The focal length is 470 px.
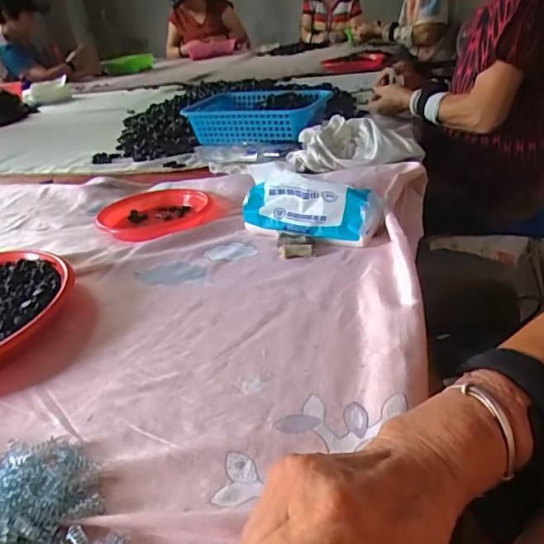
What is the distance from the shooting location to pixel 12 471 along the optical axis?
0.300 meters

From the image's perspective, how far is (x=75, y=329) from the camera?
1.454 feet

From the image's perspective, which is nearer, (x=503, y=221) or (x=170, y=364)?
(x=170, y=364)

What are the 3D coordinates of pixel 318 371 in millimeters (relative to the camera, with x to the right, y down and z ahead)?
(37, 79, 369)

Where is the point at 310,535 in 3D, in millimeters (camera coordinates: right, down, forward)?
(15, 102, 181)

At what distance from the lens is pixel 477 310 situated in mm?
1168

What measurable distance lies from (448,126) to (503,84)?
0.563ft

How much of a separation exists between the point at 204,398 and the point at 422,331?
0.180 m

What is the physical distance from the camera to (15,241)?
2.252 ft

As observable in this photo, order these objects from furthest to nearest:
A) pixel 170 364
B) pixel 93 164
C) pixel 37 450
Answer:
1. pixel 93 164
2. pixel 170 364
3. pixel 37 450

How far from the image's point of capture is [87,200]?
76.2 cm

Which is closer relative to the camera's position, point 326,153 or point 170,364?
point 170,364

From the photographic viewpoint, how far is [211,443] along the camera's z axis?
1.036 feet

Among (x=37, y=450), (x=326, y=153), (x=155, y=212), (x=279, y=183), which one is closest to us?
(x=37, y=450)

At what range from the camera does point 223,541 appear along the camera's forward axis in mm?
258

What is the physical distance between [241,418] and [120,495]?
0.091m

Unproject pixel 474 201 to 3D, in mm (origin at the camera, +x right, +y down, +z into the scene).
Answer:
(453, -158, 1041)

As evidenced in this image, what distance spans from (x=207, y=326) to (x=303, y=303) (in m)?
0.095

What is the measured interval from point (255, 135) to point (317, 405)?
0.799 metres

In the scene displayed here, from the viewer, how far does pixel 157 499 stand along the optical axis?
0.285 metres

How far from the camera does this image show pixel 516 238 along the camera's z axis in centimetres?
108.6

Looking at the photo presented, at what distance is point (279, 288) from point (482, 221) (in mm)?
785
